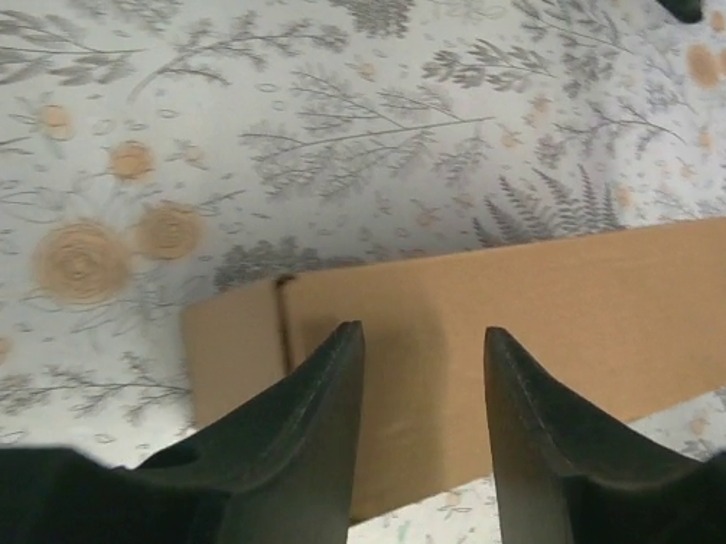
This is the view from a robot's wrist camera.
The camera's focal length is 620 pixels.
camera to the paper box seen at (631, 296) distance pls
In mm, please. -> Approximately 197 mm.
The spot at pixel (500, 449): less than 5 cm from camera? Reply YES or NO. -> NO
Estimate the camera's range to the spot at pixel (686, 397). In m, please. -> Somewhere near 0.205 m.
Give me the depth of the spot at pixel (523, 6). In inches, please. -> 16.8 in from the camera.
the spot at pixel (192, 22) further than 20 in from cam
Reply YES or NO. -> NO
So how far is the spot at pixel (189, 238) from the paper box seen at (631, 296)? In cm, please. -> Around 21.9 cm, point to point.
